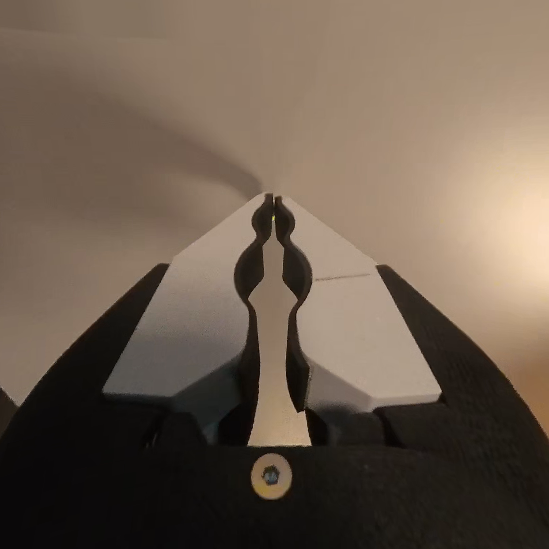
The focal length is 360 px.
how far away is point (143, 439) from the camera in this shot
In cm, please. 6.2 cm.
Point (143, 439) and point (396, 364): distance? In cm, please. 4.8 cm.
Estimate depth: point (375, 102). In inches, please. 5.4 in.
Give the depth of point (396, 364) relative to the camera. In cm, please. 7.3 cm.
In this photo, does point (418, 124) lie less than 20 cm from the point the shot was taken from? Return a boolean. True
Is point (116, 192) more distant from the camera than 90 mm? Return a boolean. True
